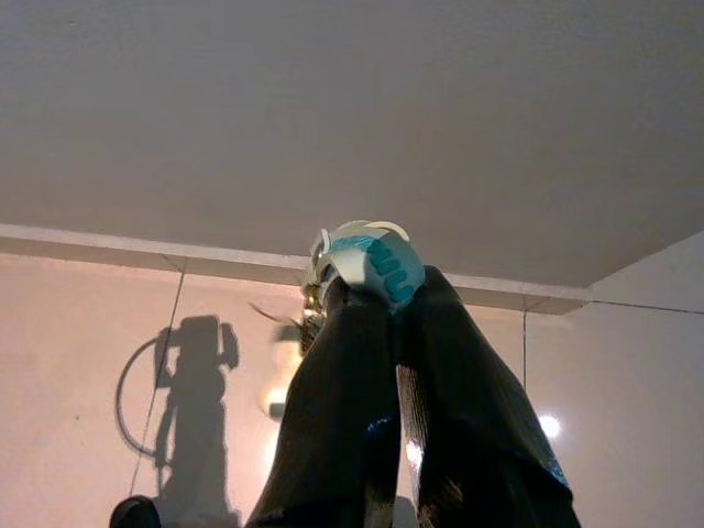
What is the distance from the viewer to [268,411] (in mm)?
663

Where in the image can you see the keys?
(367, 262)

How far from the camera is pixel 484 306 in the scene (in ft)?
2.277

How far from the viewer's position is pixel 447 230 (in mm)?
479

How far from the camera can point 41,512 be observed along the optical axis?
631mm

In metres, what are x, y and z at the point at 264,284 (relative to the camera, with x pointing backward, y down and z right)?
(-0.718, 0.035, -0.137)

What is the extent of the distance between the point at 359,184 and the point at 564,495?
1.187 ft

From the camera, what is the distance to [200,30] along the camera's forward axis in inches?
10.20

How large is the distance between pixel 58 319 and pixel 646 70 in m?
0.811

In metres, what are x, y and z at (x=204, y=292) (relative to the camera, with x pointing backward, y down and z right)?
(-0.718, 0.047, -0.235)

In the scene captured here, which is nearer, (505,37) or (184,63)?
(505,37)

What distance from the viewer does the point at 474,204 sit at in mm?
416

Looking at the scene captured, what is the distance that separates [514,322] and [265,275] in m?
0.398

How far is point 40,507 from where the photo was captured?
2.076 feet

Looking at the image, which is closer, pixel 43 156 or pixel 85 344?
pixel 43 156

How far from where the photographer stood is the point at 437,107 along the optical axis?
29.6cm

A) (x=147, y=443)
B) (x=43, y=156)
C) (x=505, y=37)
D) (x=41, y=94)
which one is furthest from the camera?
(x=147, y=443)

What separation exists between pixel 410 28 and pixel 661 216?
30.6 cm
